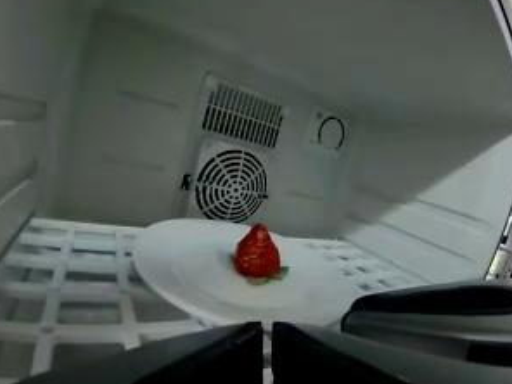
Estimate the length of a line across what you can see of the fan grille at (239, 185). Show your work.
Physical size ≈ 7.9 cm
Edges: (194, 185), (267, 185)
Size in the image = 267 - 194 = 73 px
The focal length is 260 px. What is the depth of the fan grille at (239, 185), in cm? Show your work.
Depth = focal length * physical size / size in the image = 260 * 7.9 / 73 = 28.1 cm
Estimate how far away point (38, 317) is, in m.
0.085
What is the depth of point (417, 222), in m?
0.272
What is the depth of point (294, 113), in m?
0.289
